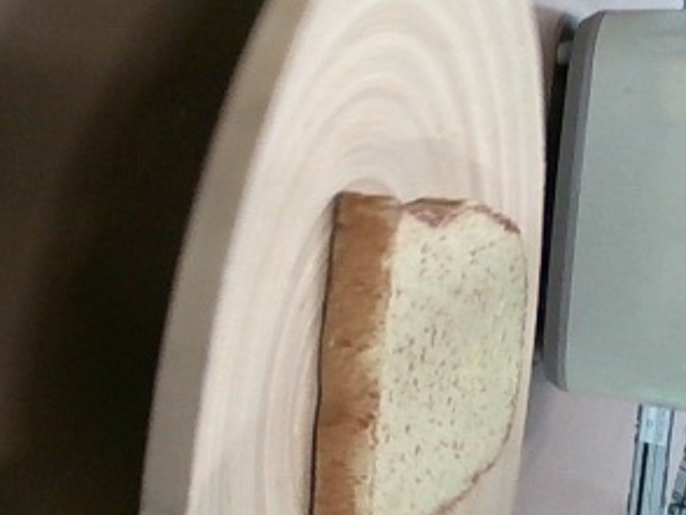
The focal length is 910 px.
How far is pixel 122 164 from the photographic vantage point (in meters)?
0.191

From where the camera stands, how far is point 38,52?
0.542 feet

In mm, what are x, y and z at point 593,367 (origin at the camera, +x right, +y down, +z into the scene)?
(153, 67, 560)

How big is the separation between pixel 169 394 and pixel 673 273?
45.8 centimetres

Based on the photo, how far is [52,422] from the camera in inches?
7.03

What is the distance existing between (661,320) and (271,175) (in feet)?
1.336

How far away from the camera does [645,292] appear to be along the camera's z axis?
54.2cm

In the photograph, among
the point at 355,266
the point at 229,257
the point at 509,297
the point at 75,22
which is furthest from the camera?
the point at 509,297

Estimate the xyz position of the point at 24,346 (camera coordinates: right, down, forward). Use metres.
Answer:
(-0.061, 0.017, 0.169)

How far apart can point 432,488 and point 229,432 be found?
12.1 centimetres

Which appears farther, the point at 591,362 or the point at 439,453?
the point at 591,362

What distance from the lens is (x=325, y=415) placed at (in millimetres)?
246

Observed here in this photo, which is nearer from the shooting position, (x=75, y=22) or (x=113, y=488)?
(x=75, y=22)

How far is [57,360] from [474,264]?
0.145 metres

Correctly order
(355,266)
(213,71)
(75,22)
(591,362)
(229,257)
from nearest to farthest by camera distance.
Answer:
(229,257), (75,22), (213,71), (355,266), (591,362)

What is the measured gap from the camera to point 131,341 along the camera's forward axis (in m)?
0.199

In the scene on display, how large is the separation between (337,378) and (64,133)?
4.11 inches

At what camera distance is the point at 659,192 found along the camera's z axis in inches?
20.86

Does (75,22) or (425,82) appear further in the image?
(425,82)

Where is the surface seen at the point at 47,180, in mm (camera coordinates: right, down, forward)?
(-57, -15, 171)

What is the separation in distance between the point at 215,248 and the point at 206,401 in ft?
0.075

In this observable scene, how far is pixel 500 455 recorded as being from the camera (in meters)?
0.356

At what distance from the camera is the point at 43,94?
6.59 inches
